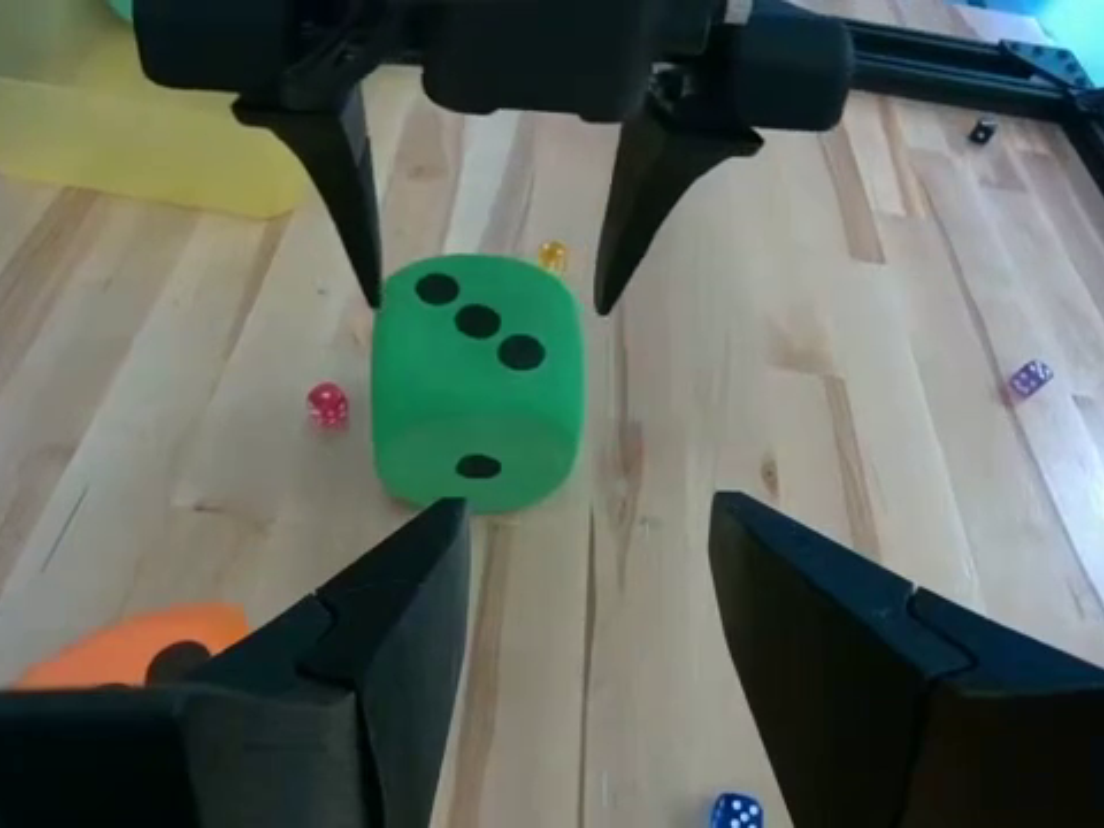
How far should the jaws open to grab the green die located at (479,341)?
Approx. 2.9 inches.

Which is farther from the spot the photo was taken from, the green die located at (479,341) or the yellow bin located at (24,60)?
The yellow bin.

